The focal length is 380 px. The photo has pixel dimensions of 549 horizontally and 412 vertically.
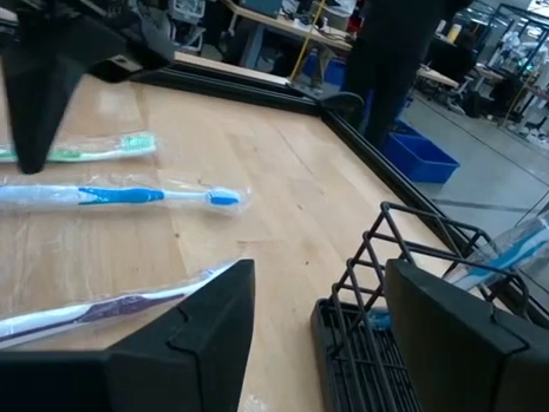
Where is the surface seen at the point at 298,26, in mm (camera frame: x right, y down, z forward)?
(132, -999, 2117)

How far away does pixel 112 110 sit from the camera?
0.416 metres

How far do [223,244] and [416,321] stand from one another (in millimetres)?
225

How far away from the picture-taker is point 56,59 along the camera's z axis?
0.180 metres

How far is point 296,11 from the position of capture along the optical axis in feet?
7.868

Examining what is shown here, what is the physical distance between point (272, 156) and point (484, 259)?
0.298 m

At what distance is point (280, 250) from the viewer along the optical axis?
1.041ft

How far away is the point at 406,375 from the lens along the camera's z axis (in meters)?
0.232

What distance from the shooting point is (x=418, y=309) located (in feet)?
0.274

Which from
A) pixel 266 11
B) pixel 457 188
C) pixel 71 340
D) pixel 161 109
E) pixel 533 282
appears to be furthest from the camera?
pixel 457 188

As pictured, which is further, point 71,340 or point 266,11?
point 266,11

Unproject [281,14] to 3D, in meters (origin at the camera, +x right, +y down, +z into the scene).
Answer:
(0.041, -1.102, 2.192)

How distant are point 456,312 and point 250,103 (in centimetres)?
55.0

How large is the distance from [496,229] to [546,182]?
6.629ft

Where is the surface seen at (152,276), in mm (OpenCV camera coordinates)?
(-79, 46, 249)

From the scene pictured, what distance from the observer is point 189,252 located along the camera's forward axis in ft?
0.918

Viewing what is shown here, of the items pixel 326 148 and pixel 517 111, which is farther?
pixel 517 111

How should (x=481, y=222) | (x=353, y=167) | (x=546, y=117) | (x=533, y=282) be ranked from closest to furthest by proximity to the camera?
(x=353, y=167) → (x=533, y=282) → (x=481, y=222) → (x=546, y=117)

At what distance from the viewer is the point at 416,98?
16.979 feet

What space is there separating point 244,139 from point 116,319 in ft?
0.986

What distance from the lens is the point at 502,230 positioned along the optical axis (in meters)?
2.702

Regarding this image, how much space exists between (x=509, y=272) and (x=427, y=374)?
14.7 cm

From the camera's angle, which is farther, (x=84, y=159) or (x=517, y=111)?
(x=517, y=111)
